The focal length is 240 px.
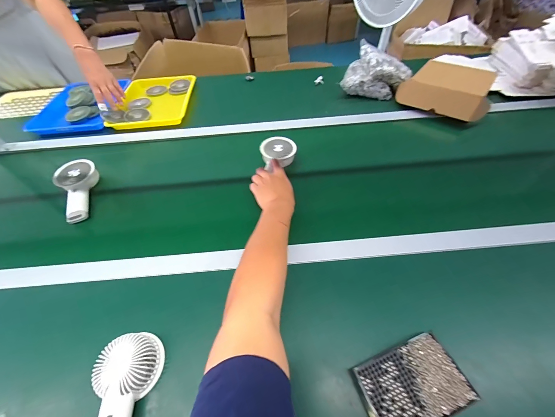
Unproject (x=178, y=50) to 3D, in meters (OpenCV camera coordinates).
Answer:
(-0.537, -0.856, 1.295)

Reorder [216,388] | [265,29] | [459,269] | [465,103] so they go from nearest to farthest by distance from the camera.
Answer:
1. [216,388]
2. [459,269]
3. [465,103]
4. [265,29]

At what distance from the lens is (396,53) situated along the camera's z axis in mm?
1479

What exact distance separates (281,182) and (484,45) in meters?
1.722

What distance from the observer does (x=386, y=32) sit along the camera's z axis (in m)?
1.132

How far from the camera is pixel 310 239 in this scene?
3.686 ft

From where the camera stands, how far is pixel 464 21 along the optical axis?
4.341 feet

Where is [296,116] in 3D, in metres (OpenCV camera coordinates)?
(0.075, -0.373, 0.968)

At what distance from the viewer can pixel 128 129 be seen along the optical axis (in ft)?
2.563

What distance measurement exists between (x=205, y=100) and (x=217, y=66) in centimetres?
49.3

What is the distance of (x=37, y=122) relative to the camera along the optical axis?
77.3cm

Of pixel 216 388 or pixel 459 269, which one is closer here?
pixel 216 388

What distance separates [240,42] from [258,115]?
149.0cm

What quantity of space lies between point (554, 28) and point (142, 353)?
1355mm

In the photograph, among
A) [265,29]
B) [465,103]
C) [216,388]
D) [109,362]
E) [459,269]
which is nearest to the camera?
[216,388]

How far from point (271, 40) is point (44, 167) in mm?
1987

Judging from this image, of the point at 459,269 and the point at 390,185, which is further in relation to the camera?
the point at 390,185

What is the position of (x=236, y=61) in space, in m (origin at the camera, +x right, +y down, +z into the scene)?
(-0.226, -0.816, 1.320)

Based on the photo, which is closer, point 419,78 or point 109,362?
point 109,362

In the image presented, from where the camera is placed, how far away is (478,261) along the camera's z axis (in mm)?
453

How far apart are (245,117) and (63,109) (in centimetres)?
64.0

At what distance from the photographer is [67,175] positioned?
24.00 inches

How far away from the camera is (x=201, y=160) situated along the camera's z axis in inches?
51.08
